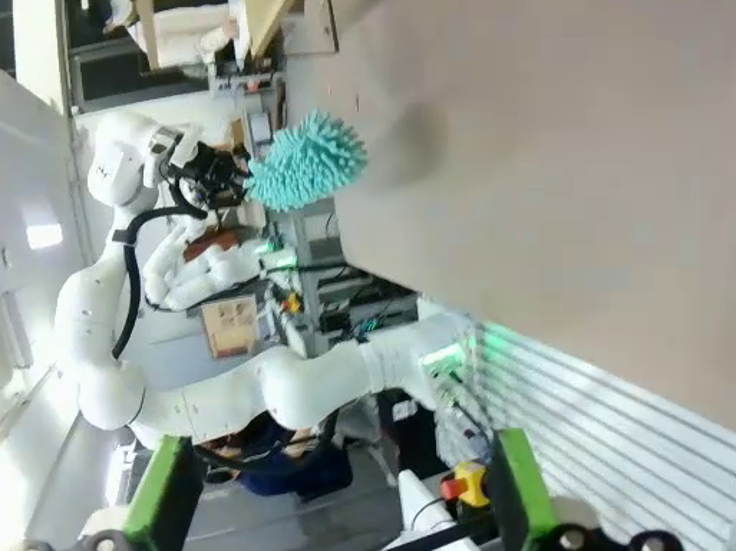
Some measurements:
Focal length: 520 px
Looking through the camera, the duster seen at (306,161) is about 0.6 m away.
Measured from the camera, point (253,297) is 3.3 m away.
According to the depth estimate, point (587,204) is 0.4 m from the camera.
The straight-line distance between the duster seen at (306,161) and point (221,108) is 5.5 m.
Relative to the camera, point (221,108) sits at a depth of 5.6 m.
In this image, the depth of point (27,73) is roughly 4.2 m.
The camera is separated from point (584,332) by 0.5 m.
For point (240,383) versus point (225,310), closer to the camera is point (240,383).
